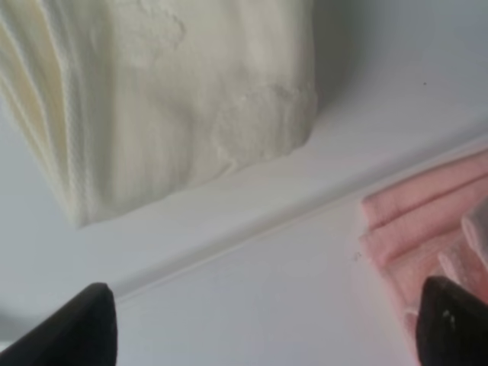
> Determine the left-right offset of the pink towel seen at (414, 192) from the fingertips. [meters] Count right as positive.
+0.080
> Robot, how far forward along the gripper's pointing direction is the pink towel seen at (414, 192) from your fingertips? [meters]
0.108
